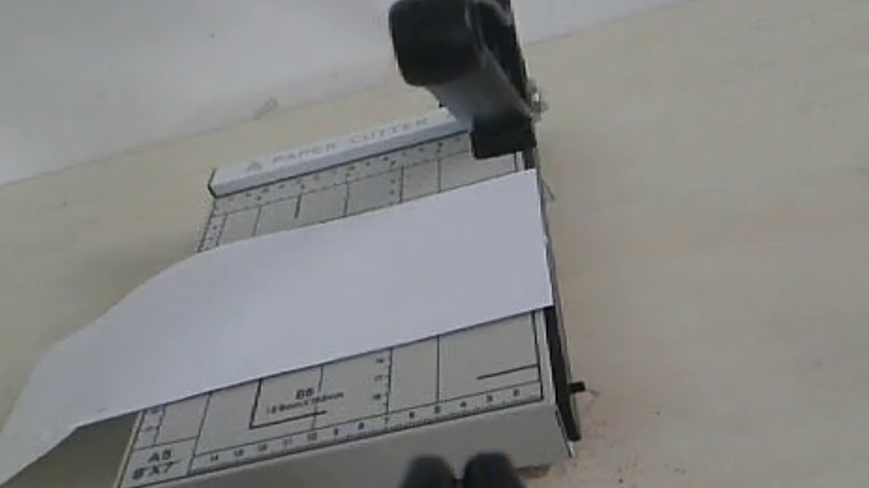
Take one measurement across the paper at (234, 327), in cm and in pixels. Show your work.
Physical size ≈ 25.8 cm
Opposite edges: (17, 402), (541, 222)
Apparent size = √((541 - 17)² + (402 - 222)²) = 554 px
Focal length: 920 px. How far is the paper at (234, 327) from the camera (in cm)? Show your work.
Depth = focal length · physical size / apparent size = 920 · 25.8 / 554 = 42.8 cm
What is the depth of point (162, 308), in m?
0.446
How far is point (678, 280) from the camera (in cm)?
41.1
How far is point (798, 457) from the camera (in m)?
0.327
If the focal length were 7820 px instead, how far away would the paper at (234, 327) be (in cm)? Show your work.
Depth = focal length · physical size / apparent size = 7820 · 25.8 / 554 = 364.2 cm
